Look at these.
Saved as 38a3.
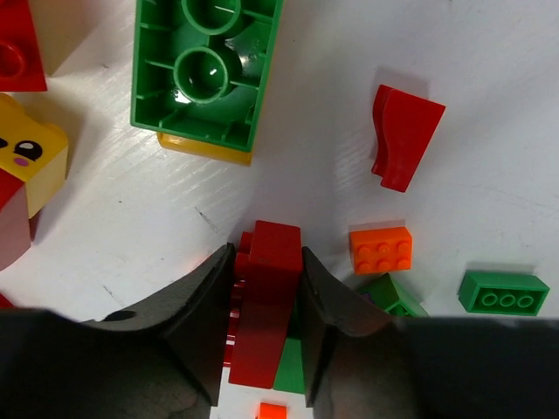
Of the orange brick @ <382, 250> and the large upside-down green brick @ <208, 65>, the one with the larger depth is the orange brick.
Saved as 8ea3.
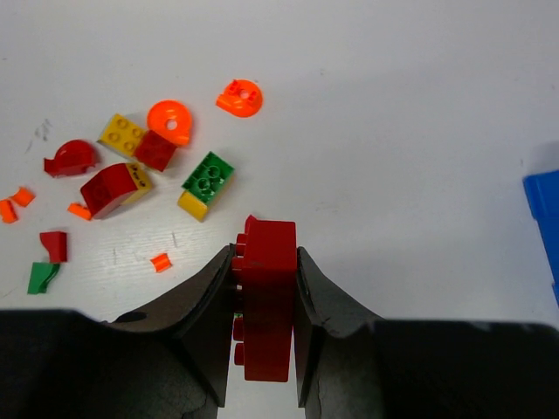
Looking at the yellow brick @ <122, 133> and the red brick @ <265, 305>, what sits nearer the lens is the red brick.
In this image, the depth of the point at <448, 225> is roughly 40.7 centimetres.
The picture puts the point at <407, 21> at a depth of 44.5 centimetres.
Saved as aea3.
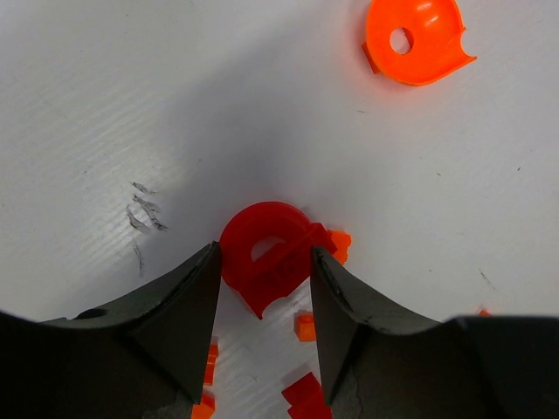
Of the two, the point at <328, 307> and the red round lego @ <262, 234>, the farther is the red round lego @ <262, 234>.
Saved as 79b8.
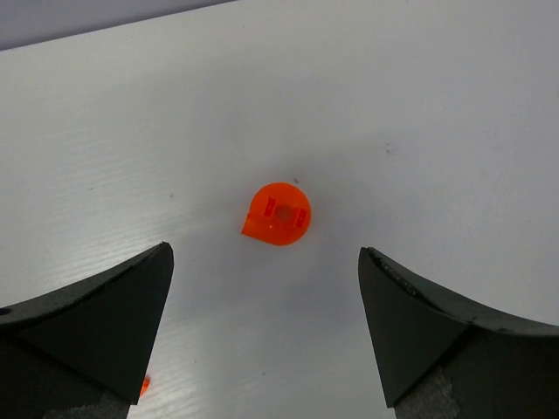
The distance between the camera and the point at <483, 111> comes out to 29.6 centimetres.
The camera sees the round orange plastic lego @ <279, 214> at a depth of 25.0 centimetres.
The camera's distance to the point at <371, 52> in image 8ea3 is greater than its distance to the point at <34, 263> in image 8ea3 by 9.3 centimetres.
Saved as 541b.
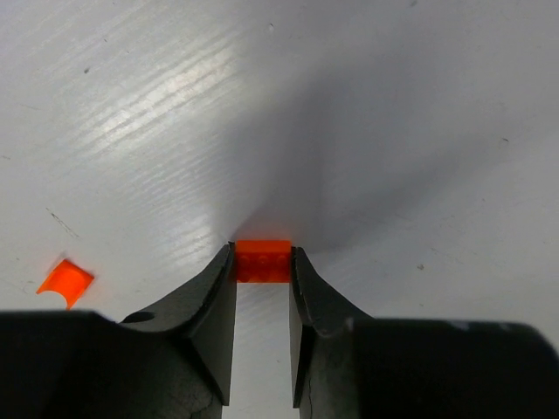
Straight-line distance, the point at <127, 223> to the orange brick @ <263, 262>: 6.1 centimetres.
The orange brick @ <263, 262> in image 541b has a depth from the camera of 14.2 centimetres.
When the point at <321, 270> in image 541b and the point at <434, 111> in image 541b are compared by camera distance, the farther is the point at <321, 270> in image 541b.
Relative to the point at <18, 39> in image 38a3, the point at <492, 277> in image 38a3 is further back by 6.5 centimetres.
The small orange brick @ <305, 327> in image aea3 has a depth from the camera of 17.1 centimetres.
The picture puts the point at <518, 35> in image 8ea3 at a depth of 46.0 centimetres.
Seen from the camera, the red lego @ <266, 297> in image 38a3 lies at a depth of 12.1 centimetres.
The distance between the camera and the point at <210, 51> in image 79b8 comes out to 25.6 centimetres.
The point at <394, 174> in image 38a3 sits 12.0 centimetres from the camera.
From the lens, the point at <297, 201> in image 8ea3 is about 39.2 centimetres away.
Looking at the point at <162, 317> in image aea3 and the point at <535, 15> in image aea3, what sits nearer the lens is the point at <162, 317> in image aea3.
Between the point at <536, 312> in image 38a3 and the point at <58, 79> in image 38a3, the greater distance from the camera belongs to the point at <536, 312> in image 38a3.
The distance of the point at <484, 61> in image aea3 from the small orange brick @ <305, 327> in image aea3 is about 16.7 centimetres.
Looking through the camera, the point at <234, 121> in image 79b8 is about 25.7 centimetres away.
